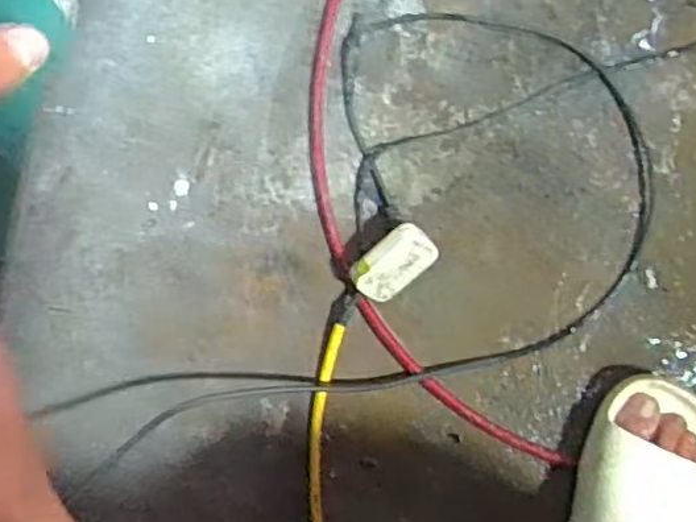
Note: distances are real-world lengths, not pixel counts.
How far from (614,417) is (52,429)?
22.58 inches

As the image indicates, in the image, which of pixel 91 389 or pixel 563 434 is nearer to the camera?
pixel 563 434

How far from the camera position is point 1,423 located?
1.080 feet

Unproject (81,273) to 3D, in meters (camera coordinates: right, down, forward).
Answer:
(-0.284, 0.013, 0.829)

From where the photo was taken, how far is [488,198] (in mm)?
765

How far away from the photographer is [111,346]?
2.701ft

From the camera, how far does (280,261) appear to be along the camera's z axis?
797 mm

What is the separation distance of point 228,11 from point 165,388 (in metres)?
0.413

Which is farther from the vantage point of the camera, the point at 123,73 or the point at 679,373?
the point at 123,73

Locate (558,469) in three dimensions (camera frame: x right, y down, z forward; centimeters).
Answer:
(20.0, 19.9, 71.4)

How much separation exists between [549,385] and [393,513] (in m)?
0.200

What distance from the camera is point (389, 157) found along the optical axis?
79.4 centimetres

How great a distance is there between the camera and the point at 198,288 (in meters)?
0.813

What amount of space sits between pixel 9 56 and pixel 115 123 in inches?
21.41

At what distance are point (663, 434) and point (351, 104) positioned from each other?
0.449m

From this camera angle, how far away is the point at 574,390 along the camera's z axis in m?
0.722

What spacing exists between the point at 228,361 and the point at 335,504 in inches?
7.16

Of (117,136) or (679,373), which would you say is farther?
(117,136)

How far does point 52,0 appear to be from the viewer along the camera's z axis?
34.7cm

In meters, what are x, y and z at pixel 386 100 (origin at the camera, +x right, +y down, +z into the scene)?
(0.041, -0.168, 0.796)

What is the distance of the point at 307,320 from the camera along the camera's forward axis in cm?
78.0
